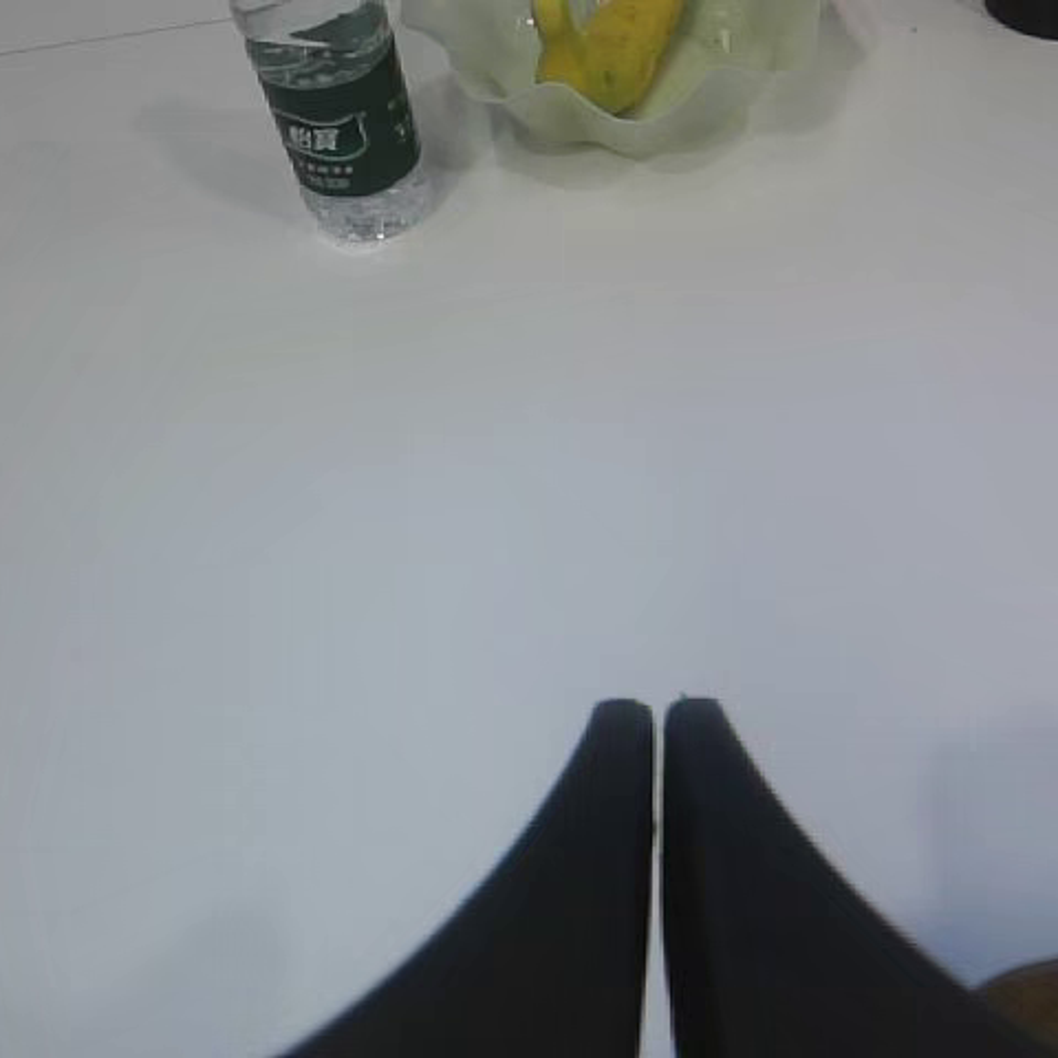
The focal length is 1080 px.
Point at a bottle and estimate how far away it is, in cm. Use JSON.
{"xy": [322, 56], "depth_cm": 43.9}
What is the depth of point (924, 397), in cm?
43.0
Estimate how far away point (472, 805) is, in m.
0.344
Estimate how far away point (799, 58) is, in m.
0.527
